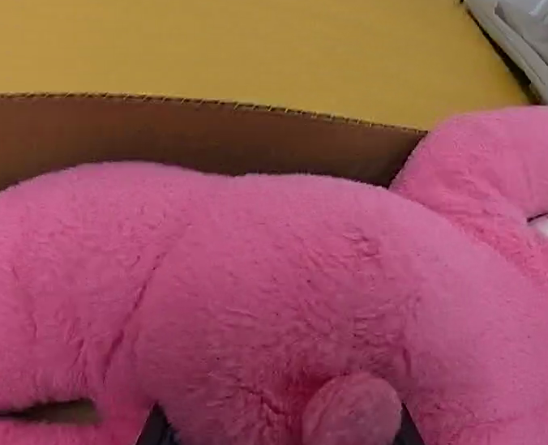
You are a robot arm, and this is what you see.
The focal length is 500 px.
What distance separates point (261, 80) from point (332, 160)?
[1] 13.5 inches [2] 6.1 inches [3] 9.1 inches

[2]

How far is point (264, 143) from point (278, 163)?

0.5 inches

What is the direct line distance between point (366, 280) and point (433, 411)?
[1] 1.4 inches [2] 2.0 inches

[1]

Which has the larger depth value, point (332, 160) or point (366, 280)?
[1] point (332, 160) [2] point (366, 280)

[1]

